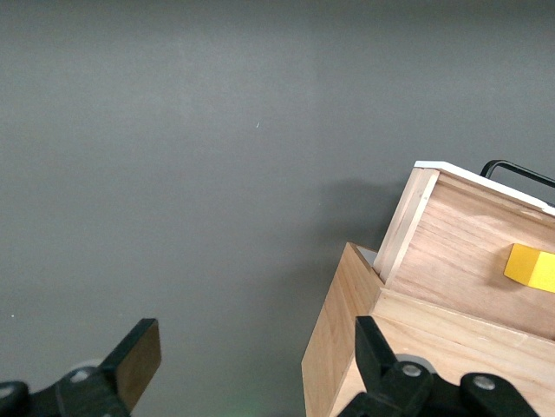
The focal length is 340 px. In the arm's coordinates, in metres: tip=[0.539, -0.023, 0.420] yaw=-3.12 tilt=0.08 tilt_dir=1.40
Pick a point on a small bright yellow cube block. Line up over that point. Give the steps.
Small bright yellow cube block: at (531, 267)
Spot straight below the gripper: (278, 206)
Error right in the image ≈ 0.327 m
Error up in the image ≈ -0.057 m
Image right, in the arm's axes = (cos(yaw), sin(yaw)) = (cos(-3.12), sin(-3.12)) = (-1.000, -0.022)
Image up, in the arm's axes = (-sin(yaw), cos(yaw)) = (0.022, -1.000)
Move = error right × image right + error up × image up = 0.327 × (-1.000, -0.022) + (-0.057) × (0.022, -1.000) = (-0.328, 0.050) m
New position = tip + move = (0.539, -0.023) + (-0.328, 0.050) = (0.211, 0.027) m
Length of the move = √((-0.328)² + 0.050²) = 0.332 m
Lined up already (within 0.02 m)? 0.332 ≥ 0.02, so no
